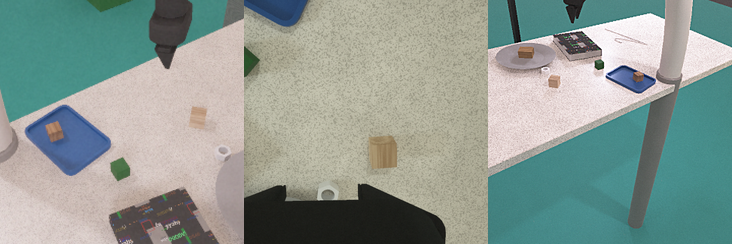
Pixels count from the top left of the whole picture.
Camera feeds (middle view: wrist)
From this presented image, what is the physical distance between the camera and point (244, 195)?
34.4 centimetres

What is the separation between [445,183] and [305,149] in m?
0.186

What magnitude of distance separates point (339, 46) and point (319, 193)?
0.179m

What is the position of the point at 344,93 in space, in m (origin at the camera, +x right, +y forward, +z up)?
(-0.026, 0.321, 0.034)

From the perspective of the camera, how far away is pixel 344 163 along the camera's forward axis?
0.345 meters

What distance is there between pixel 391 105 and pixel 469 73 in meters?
0.097

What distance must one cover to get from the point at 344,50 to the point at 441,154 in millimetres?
176

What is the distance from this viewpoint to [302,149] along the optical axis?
1.098 ft

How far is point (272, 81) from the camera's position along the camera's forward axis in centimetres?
30.9

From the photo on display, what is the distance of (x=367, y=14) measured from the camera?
30.0 centimetres

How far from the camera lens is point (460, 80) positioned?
33.2cm

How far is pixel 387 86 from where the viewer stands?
12.76 inches

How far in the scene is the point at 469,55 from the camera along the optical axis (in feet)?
1.065

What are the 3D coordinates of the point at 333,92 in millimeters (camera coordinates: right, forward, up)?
(-39, 319, 35)
